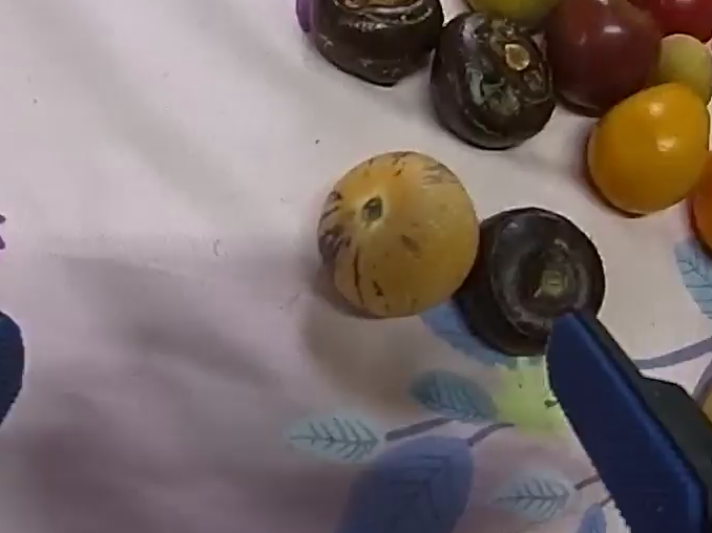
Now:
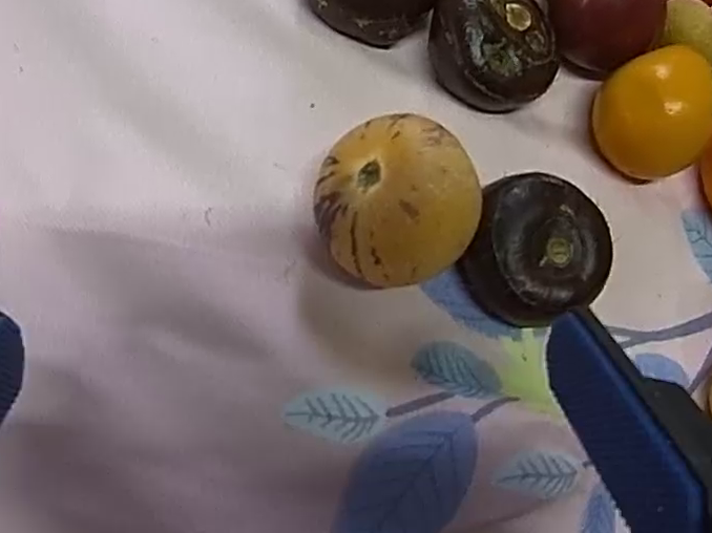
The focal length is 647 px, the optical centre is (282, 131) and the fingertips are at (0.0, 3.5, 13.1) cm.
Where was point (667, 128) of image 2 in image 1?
[660, 164]
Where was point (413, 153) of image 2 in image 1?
[414, 190]
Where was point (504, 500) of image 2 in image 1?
[499, 521]
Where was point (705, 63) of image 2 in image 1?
[697, 100]
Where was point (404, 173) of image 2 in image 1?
[406, 209]
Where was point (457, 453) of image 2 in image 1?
[453, 475]
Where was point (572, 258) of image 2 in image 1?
[566, 289]
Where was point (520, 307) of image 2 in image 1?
[515, 337]
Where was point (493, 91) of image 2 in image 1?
[491, 129]
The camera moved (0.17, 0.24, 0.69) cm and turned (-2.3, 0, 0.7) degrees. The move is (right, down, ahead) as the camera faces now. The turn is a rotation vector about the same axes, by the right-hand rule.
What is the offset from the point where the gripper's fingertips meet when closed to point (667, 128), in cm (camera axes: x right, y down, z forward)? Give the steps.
Match in image 1: (660, 164)
Lens distortion: too large to triangulate
Depth by eye ≈ 16.0 cm
Right of the camera ≈ 10.9 cm
Down from the camera ≈ -0.1 cm
Offset = (right, down, depth) - fingertips = (10.9, -0.1, 16.0) - (0.0, 3.5, 13.1) = (10.9, -3.6, 2.9) cm
Is that point where the fingertips would close? no
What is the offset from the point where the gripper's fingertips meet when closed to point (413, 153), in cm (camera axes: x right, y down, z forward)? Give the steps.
Match in image 1: (414, 190)
Lens distortion: small
With the camera's turn undone = (414, 190) rotated by (2.3, 0, -0.7) degrees = (414, 162)
Shift in y = 162 - 153 = 9 px, too small to triangulate
Depth by eye ≈ 14.9 cm
Right of the camera = (x - centre x) * depth / focal length = (413 - 282) * 14.9 / 647 = 3.0 cm
Down from the camera = (y - centre y) * depth / focal length = (153 - 131) * 14.9 / 647 = 0.5 cm
Offset = (right, down, depth) - fingertips = (3.0, 0.5, 14.9) - (0.0, 3.5, 13.1) = (3.0, -3.0, 1.8) cm
Is that point where the fingertips would close? no
